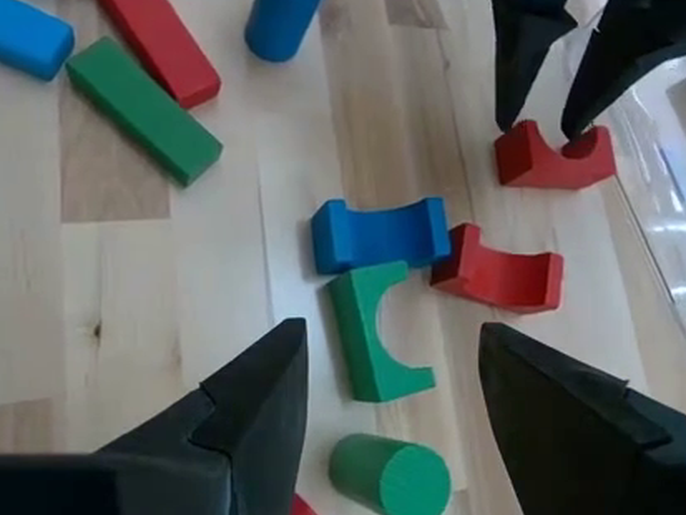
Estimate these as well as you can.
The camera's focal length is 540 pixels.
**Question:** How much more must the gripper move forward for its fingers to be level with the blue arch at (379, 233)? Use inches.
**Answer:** 6.4 in

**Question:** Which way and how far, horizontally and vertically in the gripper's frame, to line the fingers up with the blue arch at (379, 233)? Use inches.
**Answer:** right: 0.1 in / down: 1.3 in

